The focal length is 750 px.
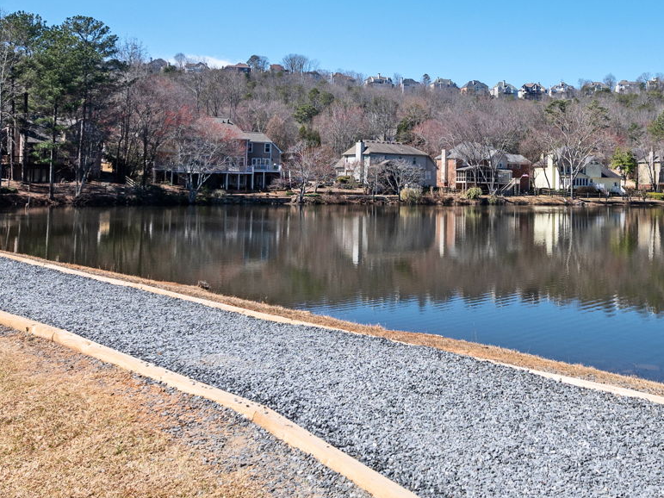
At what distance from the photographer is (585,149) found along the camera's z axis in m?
66.9

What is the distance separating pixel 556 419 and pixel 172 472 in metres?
3.32

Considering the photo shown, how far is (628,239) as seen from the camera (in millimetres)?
35440

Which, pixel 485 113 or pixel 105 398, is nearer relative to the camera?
pixel 105 398

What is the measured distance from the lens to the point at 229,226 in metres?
40.1

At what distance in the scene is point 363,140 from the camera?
72044 millimetres

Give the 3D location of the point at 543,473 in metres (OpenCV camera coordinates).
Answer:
(1.61, 1.62, 5.65)

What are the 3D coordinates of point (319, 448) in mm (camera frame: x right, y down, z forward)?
(-26, 1440, 5942)

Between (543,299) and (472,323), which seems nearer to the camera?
(472,323)

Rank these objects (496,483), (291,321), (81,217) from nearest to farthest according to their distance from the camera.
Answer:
(496,483), (291,321), (81,217)

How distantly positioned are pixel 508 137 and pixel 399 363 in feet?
225

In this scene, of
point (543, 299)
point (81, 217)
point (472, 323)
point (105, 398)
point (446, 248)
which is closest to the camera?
point (105, 398)

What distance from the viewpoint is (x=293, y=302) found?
18162mm

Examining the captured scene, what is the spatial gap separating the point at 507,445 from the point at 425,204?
5228 cm

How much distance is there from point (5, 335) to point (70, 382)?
224 cm

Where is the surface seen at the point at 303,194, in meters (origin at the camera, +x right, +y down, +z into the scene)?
(-1.69, -4.37, 56.59)

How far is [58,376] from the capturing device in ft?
25.9

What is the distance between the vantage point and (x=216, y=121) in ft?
212

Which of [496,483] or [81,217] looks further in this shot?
[81,217]

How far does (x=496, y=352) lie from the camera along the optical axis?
10551 millimetres

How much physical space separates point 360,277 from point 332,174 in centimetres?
4339

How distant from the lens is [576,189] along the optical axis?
221 feet

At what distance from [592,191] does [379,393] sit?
2559 inches
